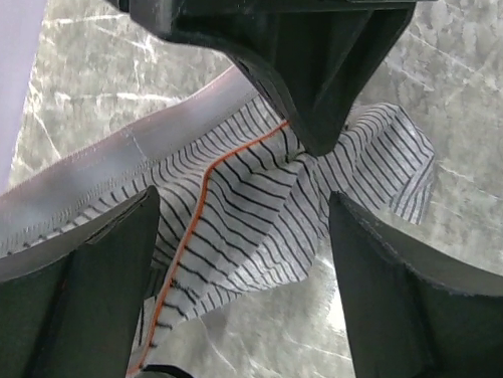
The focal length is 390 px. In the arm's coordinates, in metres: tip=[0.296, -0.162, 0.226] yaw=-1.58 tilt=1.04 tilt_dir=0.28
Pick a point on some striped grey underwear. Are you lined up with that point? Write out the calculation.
Striped grey underwear: at (245, 194)
Where the gripper would land if lowered straight down: (302, 198)
Gap right in the picture ≈ -0.025 m
Gap up in the picture ≈ 0.002 m
Picture right, in the arm's axes = (cos(yaw), sin(yaw)) = (cos(-1.58), sin(-1.58)) = (-0.009, -1.000)
Picture up, in the arm's axes = (-sin(yaw), cos(yaw)) = (1.000, -0.009)
Move = gap right × picture right + gap up × picture up = -0.025 × (-0.009, -1.000) + 0.002 × (1.000, -0.009) = (0.002, 0.025) m
Goal = tip + move = (0.296, -0.162) + (0.002, 0.025) = (0.298, -0.137) m
Distance to move = √(0.002² + 0.025²) = 0.025 m
Lined up (within 0.02 m)? 0.025 ≥ 0.02, so no
